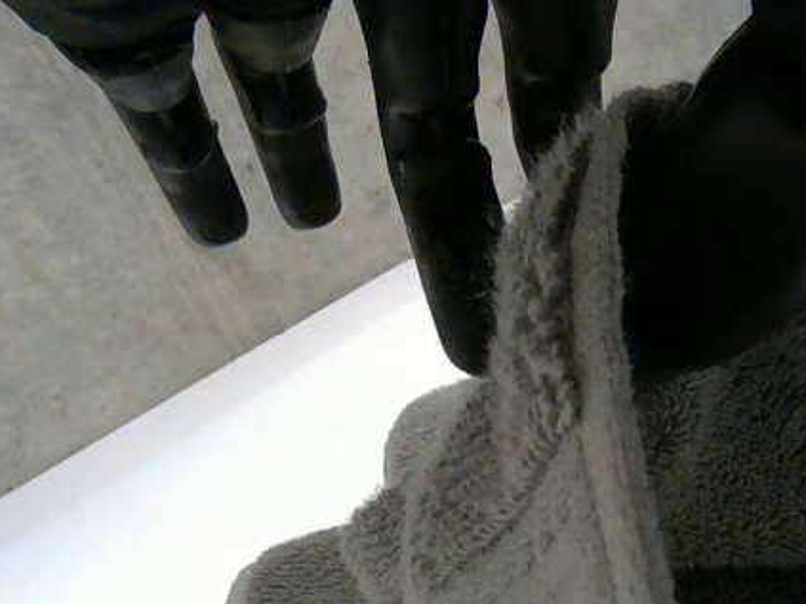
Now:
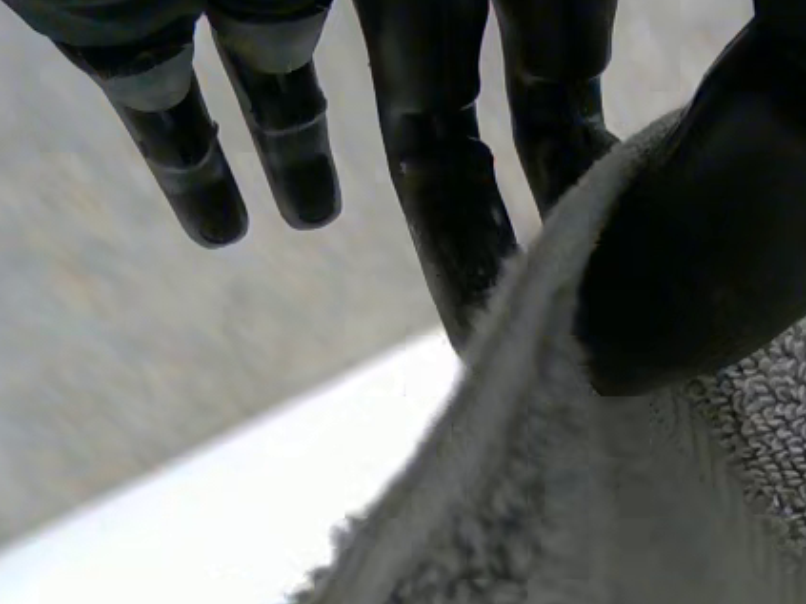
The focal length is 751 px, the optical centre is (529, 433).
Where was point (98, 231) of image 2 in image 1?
out of view
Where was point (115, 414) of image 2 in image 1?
out of view
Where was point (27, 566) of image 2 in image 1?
out of view
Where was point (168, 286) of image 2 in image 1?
out of view
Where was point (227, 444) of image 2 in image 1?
out of view
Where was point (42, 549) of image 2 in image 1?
out of view
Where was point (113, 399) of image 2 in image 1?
out of view
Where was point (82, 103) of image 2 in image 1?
out of view
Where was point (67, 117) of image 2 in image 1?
out of view
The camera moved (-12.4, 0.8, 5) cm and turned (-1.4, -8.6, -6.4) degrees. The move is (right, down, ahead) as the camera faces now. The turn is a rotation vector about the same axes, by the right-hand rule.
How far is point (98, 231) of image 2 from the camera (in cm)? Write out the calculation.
In image 1: out of view, so can't triangulate
Depth ≈ 55.6 cm
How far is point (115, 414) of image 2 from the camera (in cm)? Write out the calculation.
In image 1: out of view, so can't triangulate
Depth ≈ 59.0 cm
